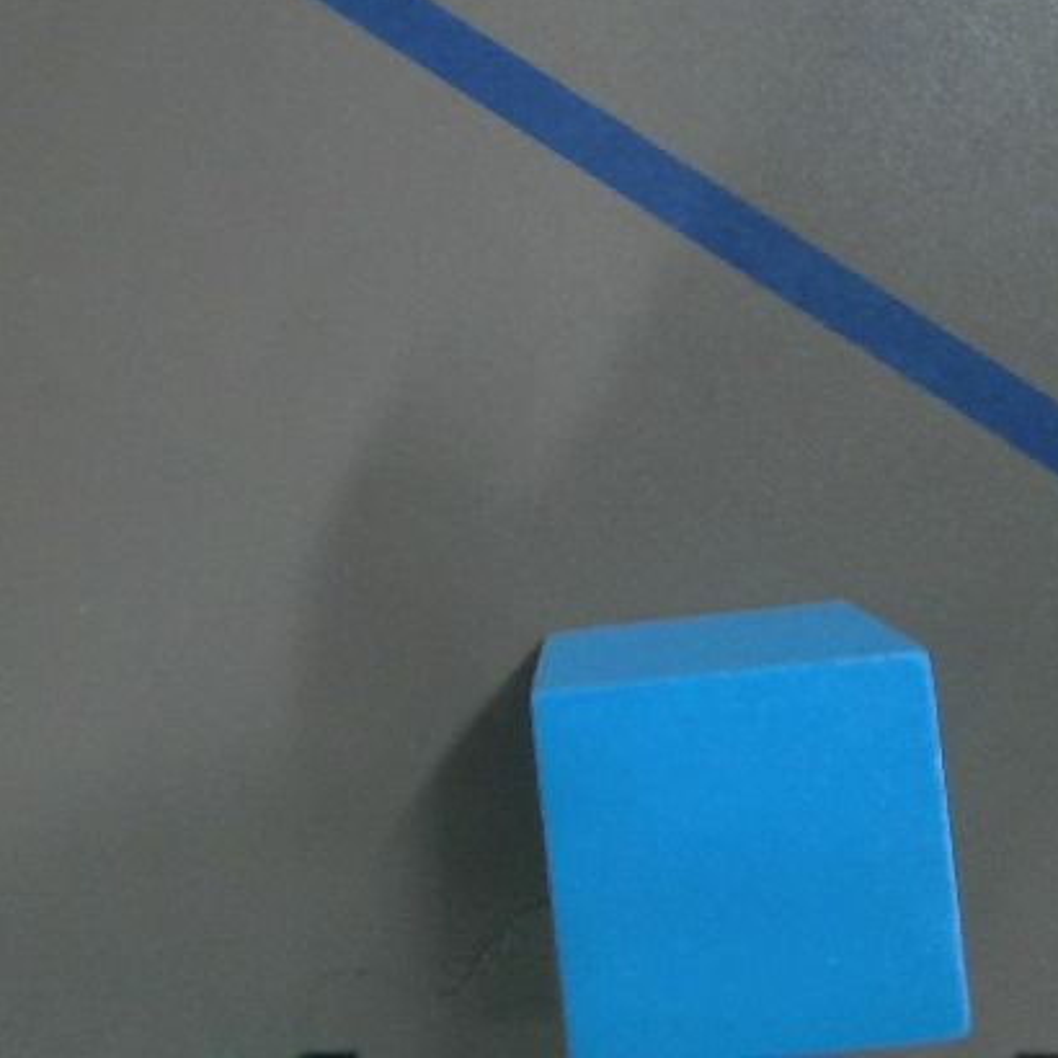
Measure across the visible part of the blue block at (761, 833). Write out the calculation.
Physical span ≈ 4.9 cm
Opposite edges: (549, 857), (944, 814)
Span in pixels = √((944 − 549)² + (857 − 814)²) = 397 px
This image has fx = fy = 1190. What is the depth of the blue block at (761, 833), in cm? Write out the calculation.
Distance = focal length × physical span ÷ span in pixels = 1190 × 4.9 ÷ 397 = 14.7 cm
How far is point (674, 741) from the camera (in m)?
0.15
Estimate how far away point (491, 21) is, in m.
0.20
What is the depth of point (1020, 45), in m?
0.20
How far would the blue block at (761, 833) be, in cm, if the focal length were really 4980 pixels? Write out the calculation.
Distance = focal length × physical span ÷ span in pixels = 4980 × 4.9 ÷ 397 = 61.5 cm
